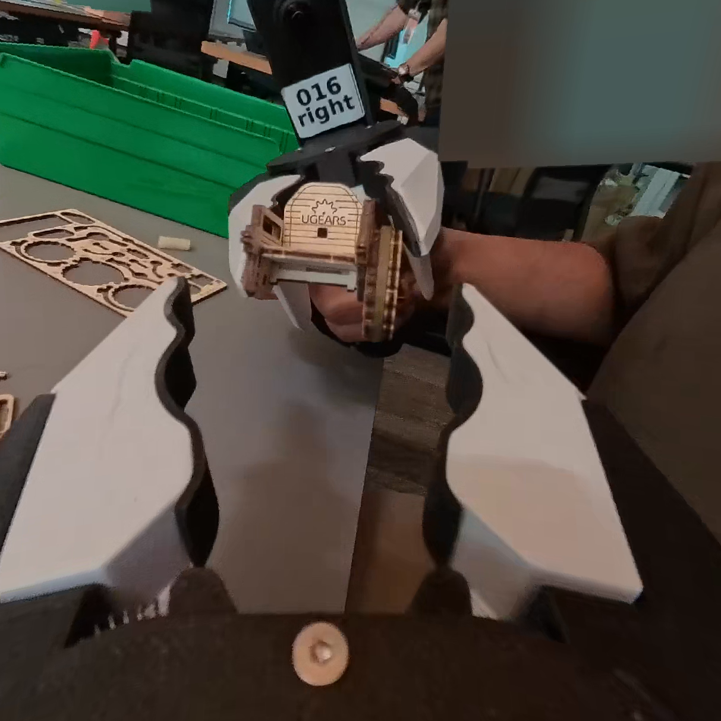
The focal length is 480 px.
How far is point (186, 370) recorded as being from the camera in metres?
0.103

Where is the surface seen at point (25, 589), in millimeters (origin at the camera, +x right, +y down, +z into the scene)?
(-42, 28, 59)

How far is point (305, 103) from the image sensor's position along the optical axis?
0.247 metres

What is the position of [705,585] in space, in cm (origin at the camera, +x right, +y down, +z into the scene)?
(4.3, 2.7, 6.6)

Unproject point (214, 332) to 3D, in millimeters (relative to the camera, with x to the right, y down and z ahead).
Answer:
(-100, -22, 312)

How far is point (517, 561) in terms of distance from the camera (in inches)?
2.65

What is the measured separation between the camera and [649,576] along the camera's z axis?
0.218 ft

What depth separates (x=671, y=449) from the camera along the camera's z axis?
19.7cm

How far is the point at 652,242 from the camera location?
0.317 meters

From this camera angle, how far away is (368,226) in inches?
5.11

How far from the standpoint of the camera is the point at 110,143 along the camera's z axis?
39.4 cm

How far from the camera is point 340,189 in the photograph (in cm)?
14.4
